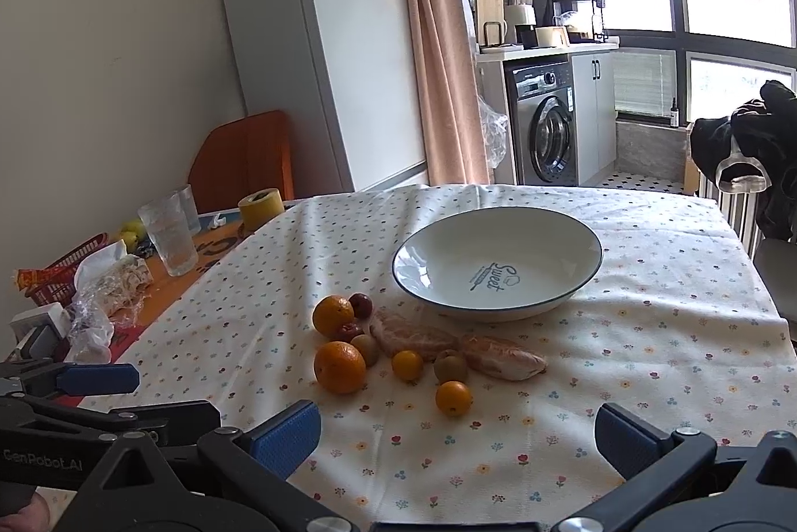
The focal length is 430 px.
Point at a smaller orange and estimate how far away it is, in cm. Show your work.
Location: (454, 398)
Opposite edges: (435, 399), (472, 399)
Span in the image = 472 - 435 = 37 px
Physical span ≈ 2.6 cm
Distance from the camera = focal length · physical span / span in the image = 430 · 2.6 / 37 = 30.2 cm
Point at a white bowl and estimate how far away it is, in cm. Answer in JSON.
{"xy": [493, 262], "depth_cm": 46.4}
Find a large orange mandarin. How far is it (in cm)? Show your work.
Location: (339, 367)
Opposite edges: (339, 341), (339, 394)
Span in the image = 394 - 341 = 53 px
Physical span ≈ 4.1 cm
Distance from the camera = focal length · physical span / span in the image = 430 · 4.1 / 53 = 33.3 cm
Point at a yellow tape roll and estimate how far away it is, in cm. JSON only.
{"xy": [263, 205], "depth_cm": 68.1}
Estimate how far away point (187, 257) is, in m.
0.600
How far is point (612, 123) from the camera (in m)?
2.540
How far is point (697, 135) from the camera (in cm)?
107.1
